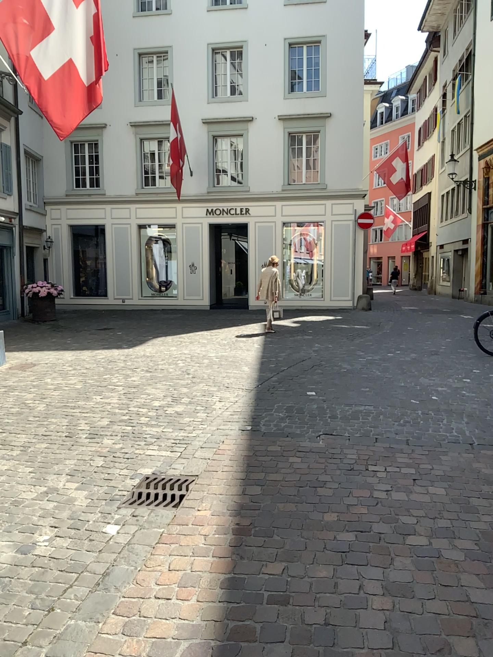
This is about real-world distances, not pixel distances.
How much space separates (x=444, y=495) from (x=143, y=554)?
71.8 inches

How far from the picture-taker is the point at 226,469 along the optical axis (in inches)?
154

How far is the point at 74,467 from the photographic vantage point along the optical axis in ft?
13.0

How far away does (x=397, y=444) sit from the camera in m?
4.39

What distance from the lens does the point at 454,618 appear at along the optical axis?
2213mm

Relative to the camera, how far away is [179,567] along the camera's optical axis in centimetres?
264

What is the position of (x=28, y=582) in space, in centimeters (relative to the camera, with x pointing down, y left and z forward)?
(118, 101, 253)

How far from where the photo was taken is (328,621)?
2.20 metres

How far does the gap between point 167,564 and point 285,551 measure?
0.58m

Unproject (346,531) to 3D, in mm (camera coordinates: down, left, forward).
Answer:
(1091, -528, 2928)

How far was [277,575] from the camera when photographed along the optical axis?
2.53 meters

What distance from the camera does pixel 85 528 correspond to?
3049 millimetres

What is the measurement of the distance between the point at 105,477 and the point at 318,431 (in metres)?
1.87

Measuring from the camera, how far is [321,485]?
356 cm

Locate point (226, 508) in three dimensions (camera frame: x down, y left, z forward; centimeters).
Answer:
(108, 13, 327)
